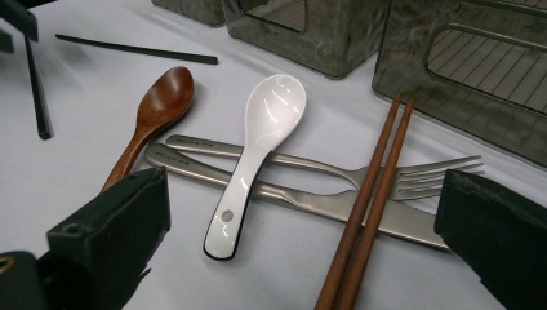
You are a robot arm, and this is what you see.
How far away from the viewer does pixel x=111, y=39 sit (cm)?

Roughly 34 centimeters from the viewpoint.

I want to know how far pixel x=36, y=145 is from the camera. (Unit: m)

Roughly 0.22 meters.

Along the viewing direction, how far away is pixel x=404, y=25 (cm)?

It's roughly 17 centimeters from the lens.

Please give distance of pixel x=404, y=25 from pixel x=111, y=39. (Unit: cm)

Just about 33 centimeters.

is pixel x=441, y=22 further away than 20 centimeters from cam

no

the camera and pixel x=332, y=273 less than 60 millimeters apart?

no

